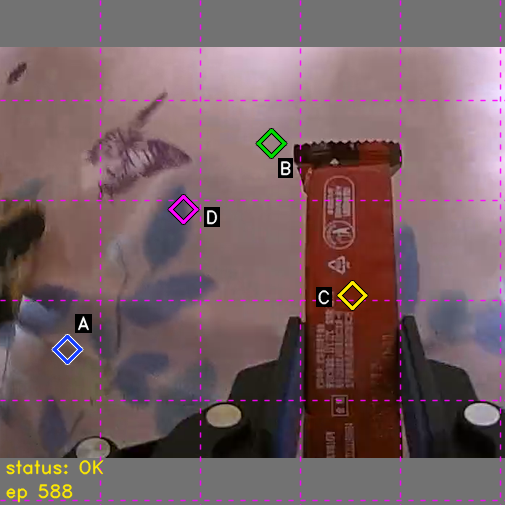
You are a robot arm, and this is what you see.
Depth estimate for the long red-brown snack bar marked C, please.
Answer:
11.7 cm.
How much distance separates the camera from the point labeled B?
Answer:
22.9 cm.
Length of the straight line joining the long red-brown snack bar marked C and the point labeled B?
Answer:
13.2 cm.
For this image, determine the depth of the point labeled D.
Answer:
23.2 cm.
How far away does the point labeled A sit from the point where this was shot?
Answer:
22.5 cm.
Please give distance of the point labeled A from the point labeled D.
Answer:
9.9 cm.
